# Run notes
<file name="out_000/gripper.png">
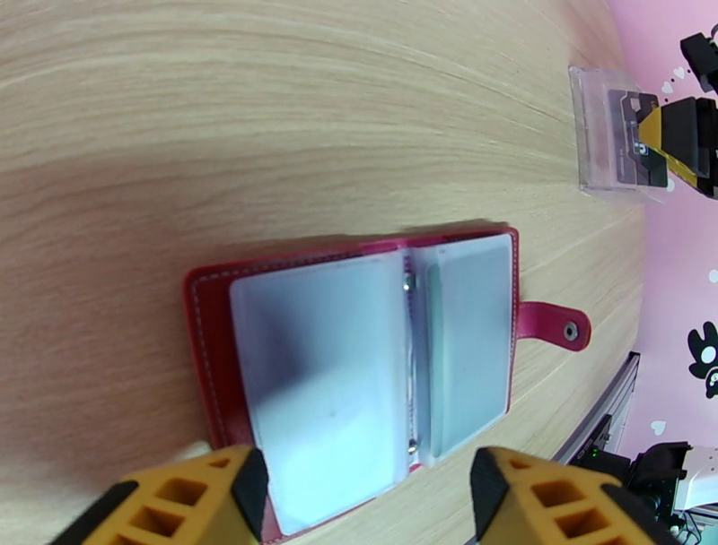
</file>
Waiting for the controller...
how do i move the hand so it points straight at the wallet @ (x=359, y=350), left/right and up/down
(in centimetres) Left: 0 cm and up: 1 cm.
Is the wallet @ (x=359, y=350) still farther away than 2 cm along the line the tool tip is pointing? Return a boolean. True
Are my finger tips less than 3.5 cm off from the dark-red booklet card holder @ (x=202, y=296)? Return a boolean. False
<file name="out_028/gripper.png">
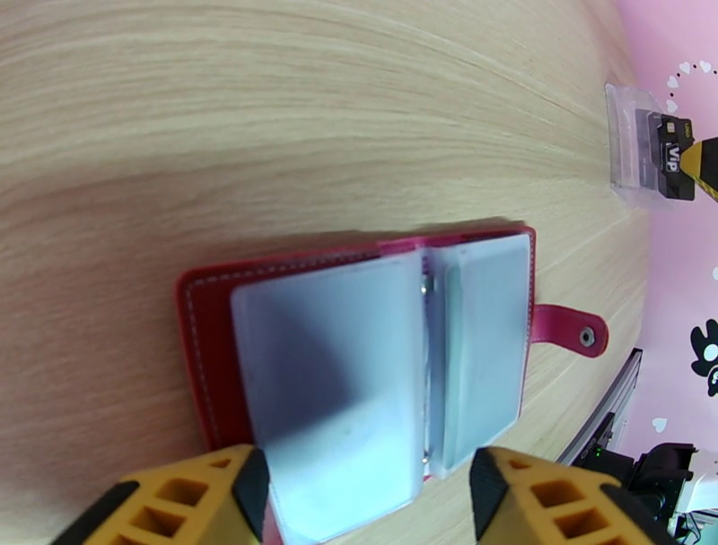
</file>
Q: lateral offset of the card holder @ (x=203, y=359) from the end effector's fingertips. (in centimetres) Left: 4 cm.
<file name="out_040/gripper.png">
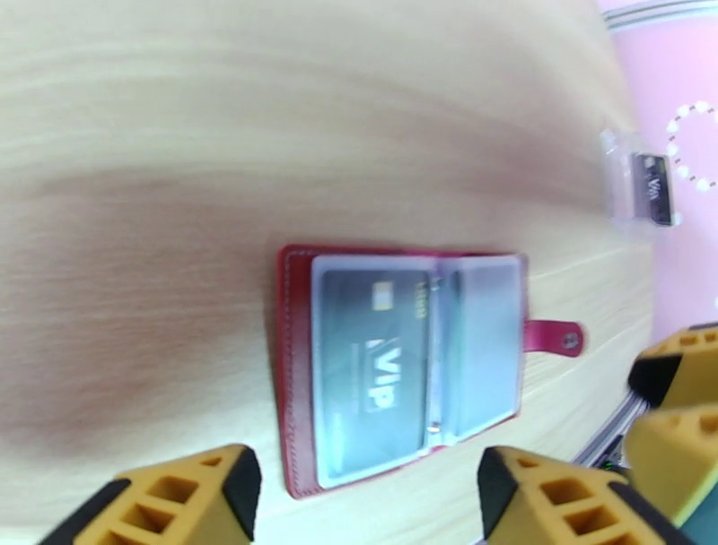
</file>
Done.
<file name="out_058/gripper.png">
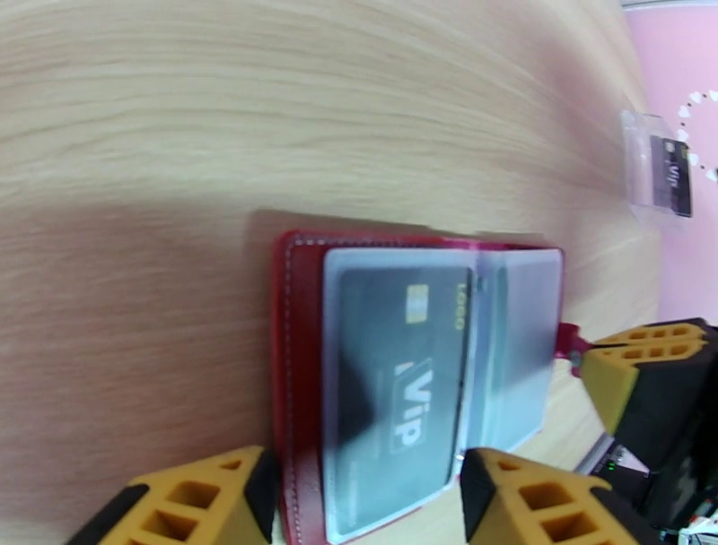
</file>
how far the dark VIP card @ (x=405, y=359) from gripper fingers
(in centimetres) About 3 cm.
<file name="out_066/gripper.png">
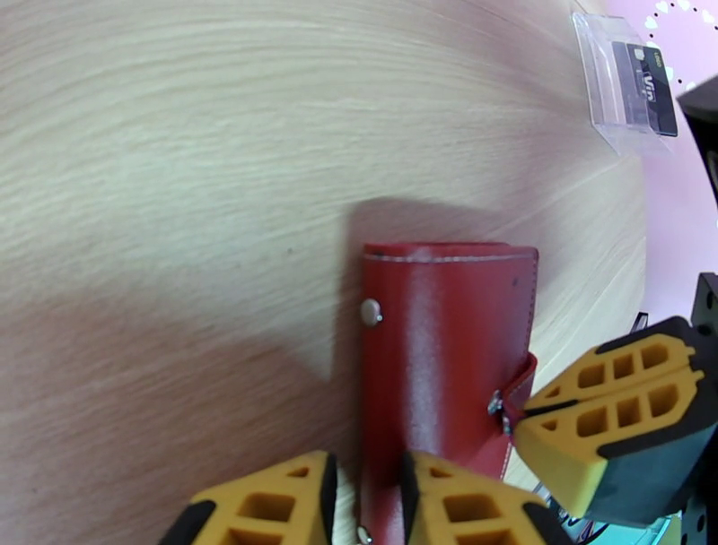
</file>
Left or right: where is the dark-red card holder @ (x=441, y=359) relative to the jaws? Right.
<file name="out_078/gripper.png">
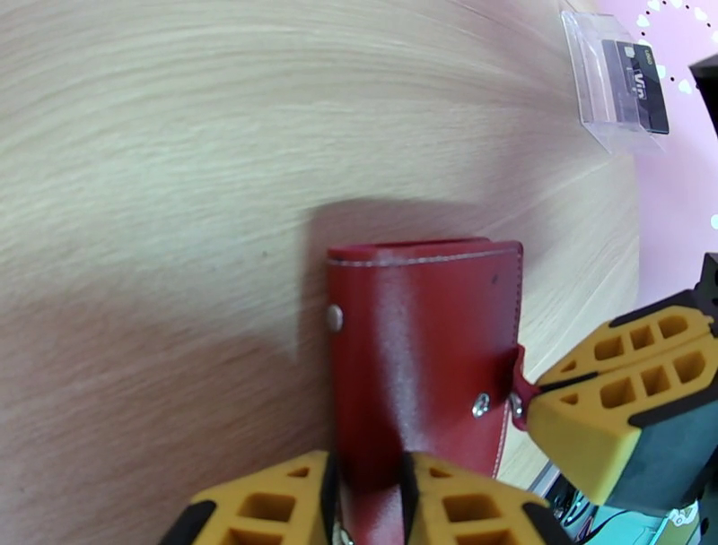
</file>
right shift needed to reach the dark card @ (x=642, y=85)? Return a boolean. True
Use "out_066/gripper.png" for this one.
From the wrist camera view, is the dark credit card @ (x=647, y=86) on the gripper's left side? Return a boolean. False
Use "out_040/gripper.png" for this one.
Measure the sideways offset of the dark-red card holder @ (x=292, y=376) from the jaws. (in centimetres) Left: 3 cm.
